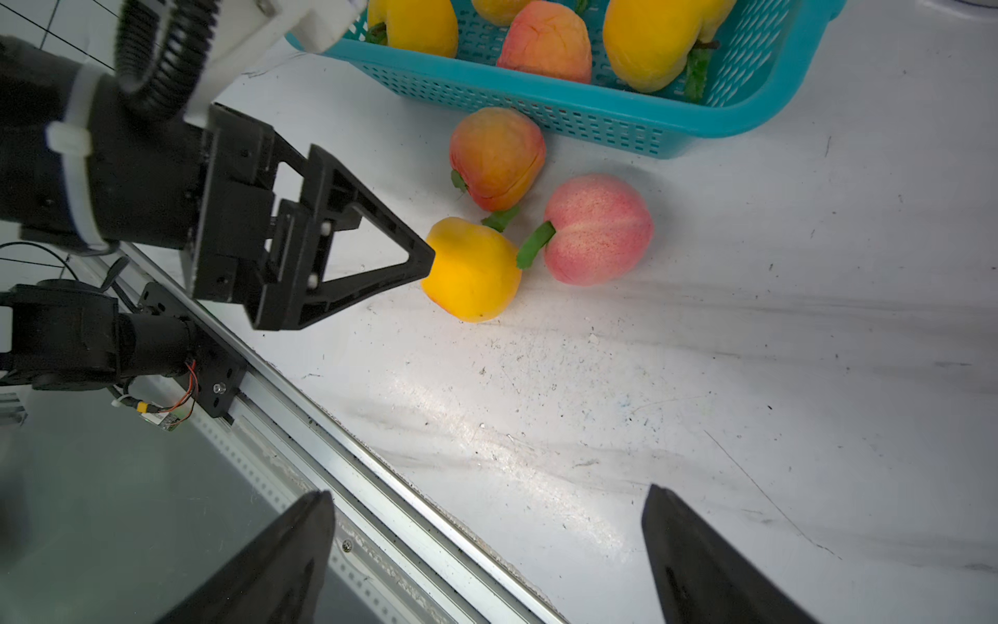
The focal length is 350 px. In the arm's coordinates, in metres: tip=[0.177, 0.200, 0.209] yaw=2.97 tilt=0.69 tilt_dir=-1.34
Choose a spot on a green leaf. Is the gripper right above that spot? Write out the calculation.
Green leaf: pixel (542, 235)
Where the gripper would land: (562, 421)
Error right in the picture ~ -0.004 m
Error up in the picture ~ 0.120 m
Picture right, in the arm's axes = (cos(yaw), sin(yaw)) = (cos(2.97), sin(2.97)) = (-0.985, 0.171)
Picture up, in the arm's axes = (-sin(yaw), cos(yaw)) = (-0.171, -0.985)
Move = error right * picture right + error up * picture up = -0.004 * (-0.985, 0.171) + 0.120 * (-0.171, -0.985) = (-0.017, -0.119) m
Target = tip + move = (0.177, 0.200) + (-0.017, -0.119) = (0.160, 0.081) m
Distance to move = sqrt((-0.017)**2 + (-0.119)**2) = 0.120 m
Lined up (within 0.02 m)? 0.120 >= 0.02, so no
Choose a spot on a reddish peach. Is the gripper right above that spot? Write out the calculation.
Reddish peach: pixel (546, 46)
Where the gripper would land: (562, 421)
Error right in the picture ~ 0.002 m
Error up in the picture ~ 0.245 m
Picture right, in the arm's axes = (cos(yaw), sin(yaw)) = (cos(2.97), sin(2.97)) = (-0.985, 0.171)
Picture up, in the arm's axes = (-sin(yaw), cos(yaw)) = (-0.171, -0.985)
Move = error right * picture right + error up * picture up = 0.002 * (-0.985, 0.171) + 0.245 * (-0.171, -0.985) = (-0.044, -0.241) m
Target = tip + move = (0.177, 0.200) + (-0.044, -0.241) = (0.133, -0.041) m
Distance to move = sqrt((-0.044)**2 + (-0.241)**2) = 0.245 m
Lined up (within 0.02 m)? 0.245 >= 0.02, so no
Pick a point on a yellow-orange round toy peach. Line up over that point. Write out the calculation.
Yellow-orange round toy peach: pixel (497, 141)
Where the gripper would land: (562, 421)
Error right in the picture ~ -0.036 m
Error up in the picture ~ 0.189 m
Picture right, in the arm's axes = (cos(yaw), sin(yaw)) = (cos(2.97), sin(2.97)) = (-0.985, 0.171)
Picture up, in the arm's axes = (-sin(yaw), cos(yaw)) = (-0.171, -0.985)
Move = error right * picture right + error up * picture up = -0.036 * (-0.985, 0.171) + 0.189 * (-0.171, -0.985) = (0.003, -0.192) m
Target = tip + move = (0.177, 0.200) + (0.003, -0.192) = (0.180, 0.008) m
Distance to move = sqrt(0.003**2 + (-0.192)**2) = 0.192 m
Already lined up (within 0.02 m)? 0.192 >= 0.02, so no
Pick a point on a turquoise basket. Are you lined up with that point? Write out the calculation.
Turquoise basket: pixel (764, 83)
Where the gripper would land: (562, 421)
Error right in the picture ~ 0.111 m
Error up in the picture ~ 0.164 m
Picture right, in the arm's axes = (cos(yaw), sin(yaw)) = (cos(2.97), sin(2.97)) = (-0.985, 0.171)
Picture up, in the arm's axes = (-sin(yaw), cos(yaw)) = (-0.171, -0.985)
Move = error right * picture right + error up * picture up = 0.111 * (-0.985, 0.171) + 0.164 * (-0.171, -0.985) = (-0.137, -0.143) m
Target = tip + move = (0.177, 0.200) + (-0.137, -0.143) = (0.040, 0.057) m
Distance to move = sqrt((-0.137)**2 + (-0.143)**2) = 0.198 m
Lined up (within 0.02 m)? 0.198 >= 0.02, so no
